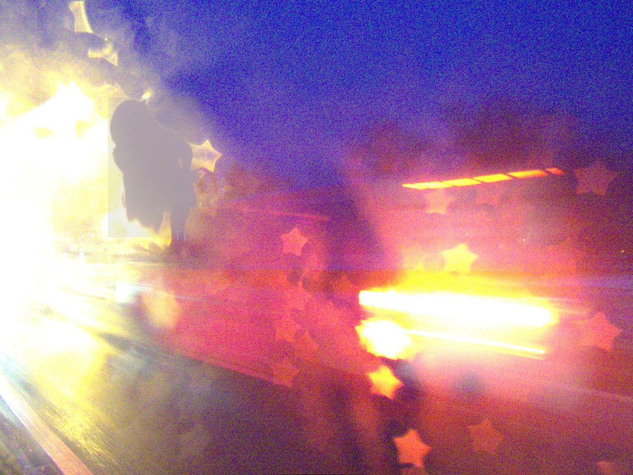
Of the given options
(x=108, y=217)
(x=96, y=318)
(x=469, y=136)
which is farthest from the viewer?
(x=108, y=217)

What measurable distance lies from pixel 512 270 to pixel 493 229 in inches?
10.4

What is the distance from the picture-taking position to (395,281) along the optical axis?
2.54 metres

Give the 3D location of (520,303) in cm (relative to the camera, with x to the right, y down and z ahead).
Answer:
(109, 34, 208)

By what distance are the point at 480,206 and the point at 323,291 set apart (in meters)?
1.26

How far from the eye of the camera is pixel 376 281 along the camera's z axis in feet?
8.73

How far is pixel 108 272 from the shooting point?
26.9 m

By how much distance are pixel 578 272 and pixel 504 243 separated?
38 cm

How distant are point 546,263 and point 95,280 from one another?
25.1 meters

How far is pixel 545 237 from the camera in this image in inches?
80.2

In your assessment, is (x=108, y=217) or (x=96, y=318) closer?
(x=96, y=318)

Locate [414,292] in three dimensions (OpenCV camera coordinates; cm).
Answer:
(62, 34, 248)

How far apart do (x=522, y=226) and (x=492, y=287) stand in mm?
356

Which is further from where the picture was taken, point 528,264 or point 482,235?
point 482,235

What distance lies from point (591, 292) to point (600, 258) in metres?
0.16

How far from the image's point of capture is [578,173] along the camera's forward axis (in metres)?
1.93

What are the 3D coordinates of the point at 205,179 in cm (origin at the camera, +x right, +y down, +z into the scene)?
(-2038, -1032, 7310)

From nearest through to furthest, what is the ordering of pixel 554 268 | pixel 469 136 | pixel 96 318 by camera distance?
pixel 554 268, pixel 469 136, pixel 96 318

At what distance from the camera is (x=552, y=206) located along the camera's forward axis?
6.76ft

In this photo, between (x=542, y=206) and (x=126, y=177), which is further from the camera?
(x=126, y=177)

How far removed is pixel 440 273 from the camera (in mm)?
2372

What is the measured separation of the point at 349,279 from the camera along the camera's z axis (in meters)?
2.76

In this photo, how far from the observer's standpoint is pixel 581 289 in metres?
1.87
